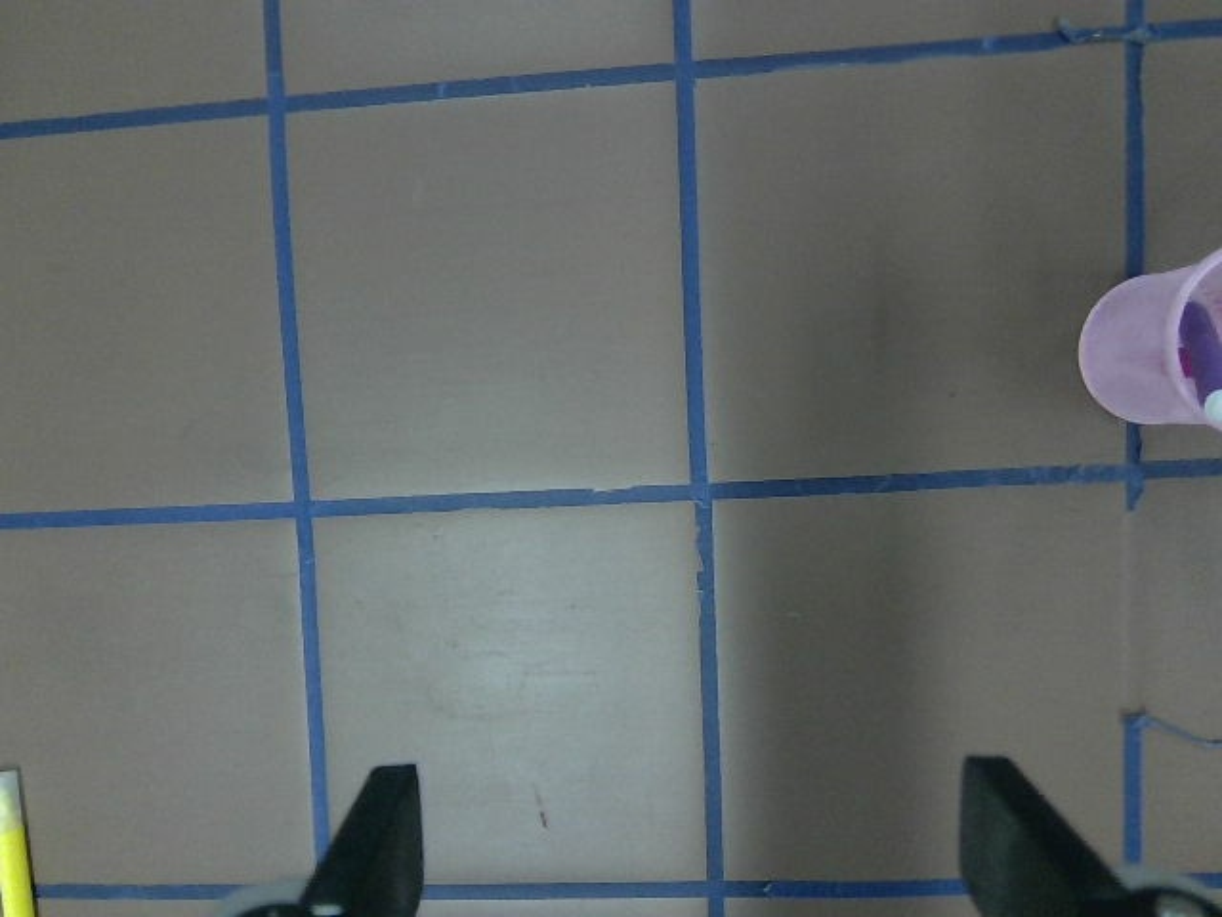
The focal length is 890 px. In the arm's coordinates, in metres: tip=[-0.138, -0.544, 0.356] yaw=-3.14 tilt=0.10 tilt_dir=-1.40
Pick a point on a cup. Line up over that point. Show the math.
Cup: at (1137, 363)
Going straight down, the gripper lands at: (654, 553)
Offset right in the picture ≈ 0.235 m
Offset up in the picture ≈ 0.098 m
Picture right, in the arm's axes = (cos(yaw), sin(yaw)) = (cos(-3.14), sin(-3.14)) = (-1.000, -0.002)
Picture up, in the arm's axes = (-sin(yaw), cos(yaw)) = (0.002, -1.000)
Move = offset right × picture right + offset up × picture up = 0.235 × (-1.000, -0.002) + 0.098 × (0.002, -1.000) = (-0.235, -0.098) m
Target = tip + move = (-0.138, -0.544) + (-0.235, -0.098) = (-0.373, -0.642) m
Distance to move = √((-0.235)² + (-0.098)²) = 0.255 m
Lined up before moving (within 0.02 m)? 0.255 ≥ 0.02, so no
